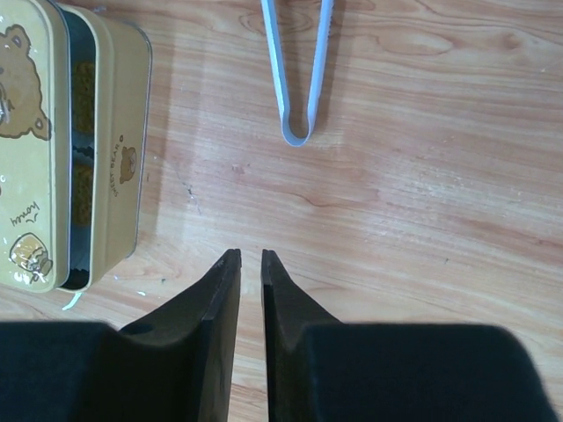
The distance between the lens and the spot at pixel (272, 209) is 27.6 centimetres.
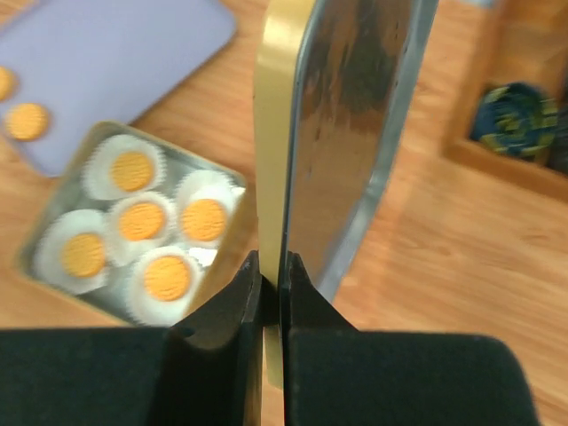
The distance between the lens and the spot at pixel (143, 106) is 47.6 centimetres.
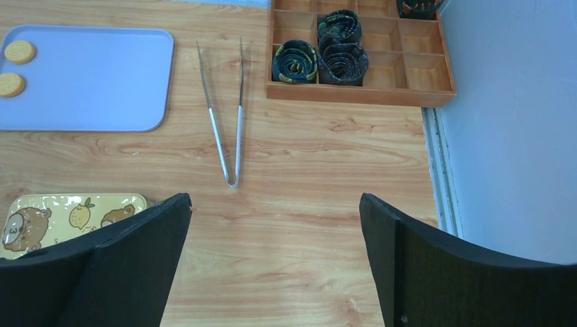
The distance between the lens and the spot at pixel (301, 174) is 50.8 centimetres.
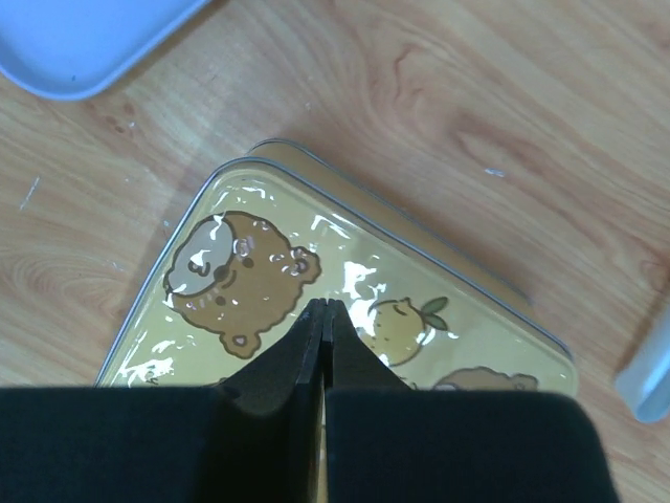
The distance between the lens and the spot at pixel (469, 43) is 19.8 centimetres.
